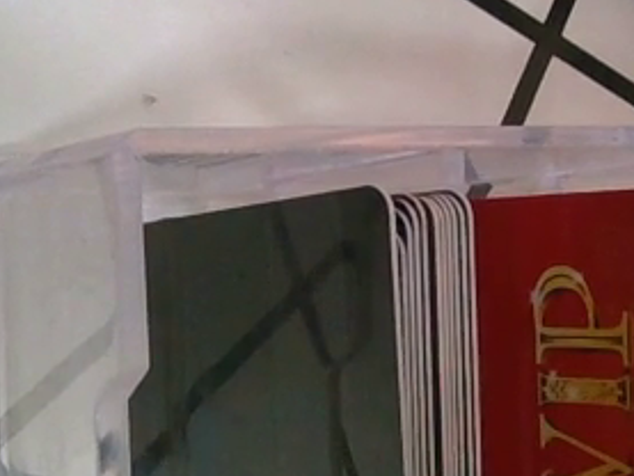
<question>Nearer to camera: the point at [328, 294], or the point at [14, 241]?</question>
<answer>The point at [328, 294]</answer>
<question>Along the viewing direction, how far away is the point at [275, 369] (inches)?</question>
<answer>3.6 inches</answer>
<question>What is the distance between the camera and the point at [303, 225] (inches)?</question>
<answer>3.6 inches</answer>
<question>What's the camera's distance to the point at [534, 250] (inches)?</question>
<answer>3.7 inches</answer>
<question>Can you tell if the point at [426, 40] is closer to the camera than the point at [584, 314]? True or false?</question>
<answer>False</answer>
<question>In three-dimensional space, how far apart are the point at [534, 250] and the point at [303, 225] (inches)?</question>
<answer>1.0 inches</answer>
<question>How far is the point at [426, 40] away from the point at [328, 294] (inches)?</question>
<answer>2.9 inches</answer>
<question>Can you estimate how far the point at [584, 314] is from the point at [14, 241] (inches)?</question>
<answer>3.2 inches</answer>
